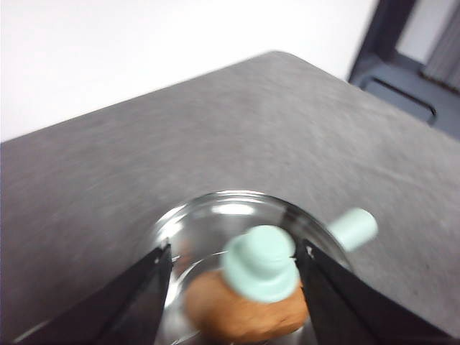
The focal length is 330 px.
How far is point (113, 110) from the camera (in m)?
0.554
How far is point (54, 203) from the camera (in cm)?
40.4
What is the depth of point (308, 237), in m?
0.272
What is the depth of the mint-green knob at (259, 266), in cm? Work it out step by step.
Actual span ≈ 4.4 cm
Endpoints: (254, 227), (264, 302)
Apparent span = √((264 − 254)² + (302 − 227)²) = 76 px
Distance from the camera = focal length × actual span / apparent span = 330 × 4.4 / 76 = 19.1 cm
